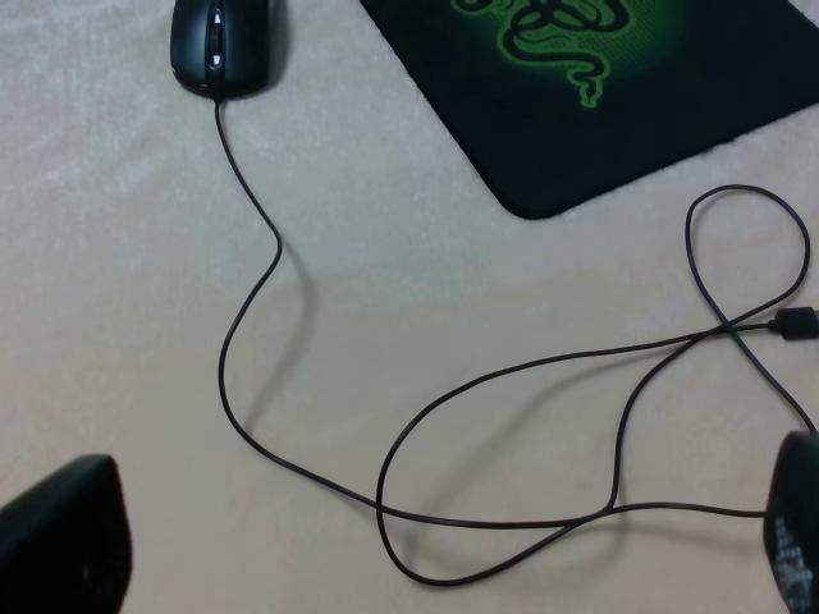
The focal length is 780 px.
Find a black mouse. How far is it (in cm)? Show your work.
Location: (220, 37)
Edge pixels: (170, 49), (269, 49)
Size in the image = 269 − 170 = 99 px
True size ≈ 5.7 cm
Distance from the camera = focal length × true size / size in the image = 780 × 5.7 / 99 = 44.9 cm
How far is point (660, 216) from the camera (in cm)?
41.9
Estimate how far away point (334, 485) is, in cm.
34.3
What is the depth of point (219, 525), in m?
0.34
